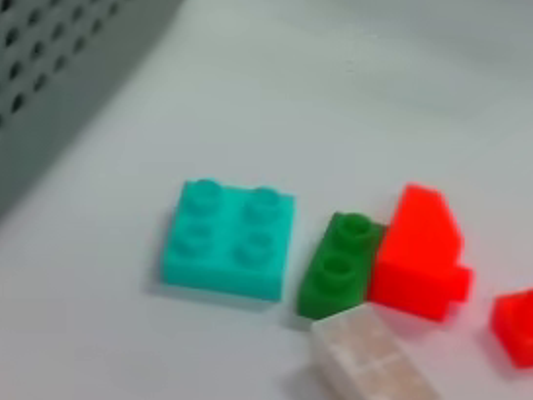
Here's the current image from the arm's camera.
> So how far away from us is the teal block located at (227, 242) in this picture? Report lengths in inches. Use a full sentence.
The teal block located at (227, 242) sits 12.2 inches from the camera.
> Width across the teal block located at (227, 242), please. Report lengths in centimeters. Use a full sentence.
The real width of the teal block located at (227, 242) is roughly 3.1 centimeters.
